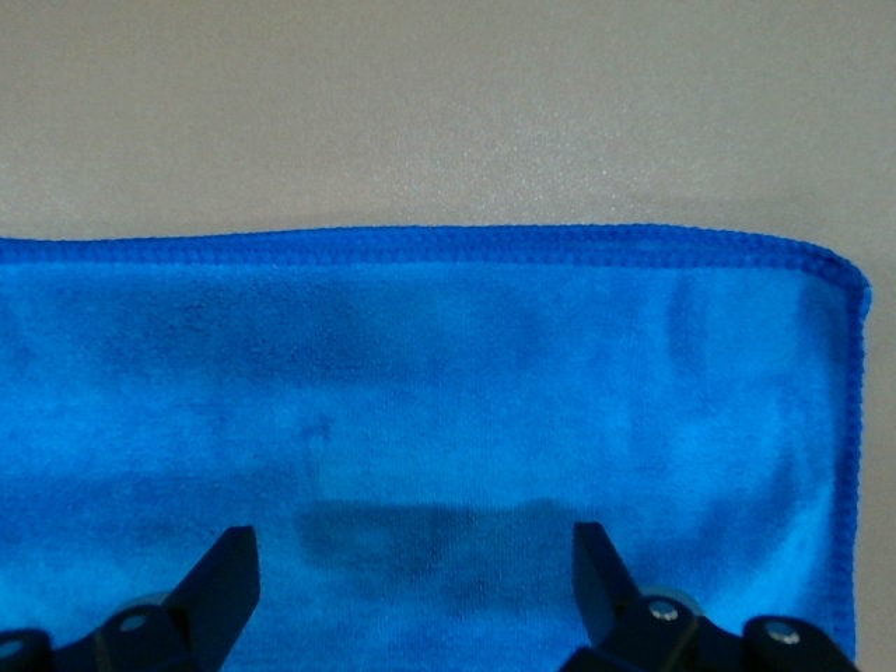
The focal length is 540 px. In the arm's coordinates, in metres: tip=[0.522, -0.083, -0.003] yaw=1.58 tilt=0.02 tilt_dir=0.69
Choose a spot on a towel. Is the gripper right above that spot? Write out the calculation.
Towel: pixel (406, 399)
Where the gripper would land: (415, 535)
Gap right in the image ≈ -0.002 m
Gap up in the image ≈ 0.043 m
Image right, in the arm's axes = (cos(yaw), sin(yaw)) = (cos(1.58), sin(1.58)) = (-0.009, 1.000)
Image up, in the arm's axes = (-sin(yaw), cos(yaw)) = (-1.000, -0.009)
Move = gap right · image right + gap up · image up = -0.002 · (-0.009, 1.000) + 0.043 · (-1.000, -0.009) = (-0.043, -0.002) m
New position = tip + move = (0.522, -0.083) + (-0.043, -0.002) = (0.479, -0.085) m
Distance to move = √((-0.043)² + (-0.002)²) = 0.043 m
Lined up (within 0.02 m)? 0.043 ≥ 0.02, so no
